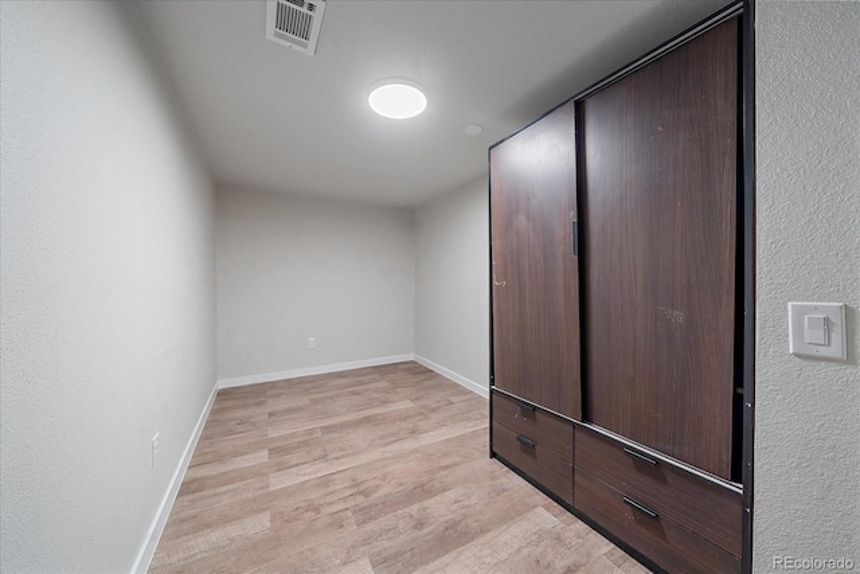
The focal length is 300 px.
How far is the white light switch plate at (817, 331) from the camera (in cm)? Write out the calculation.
Opposite edges: (788, 331), (846, 331)
Real size ≈ 13.9 cm
Apparent size = 846 - 788 = 58 px
Depth = focal length × real size / apparent size = 300 × 13.9 / 58 = 71.9 cm
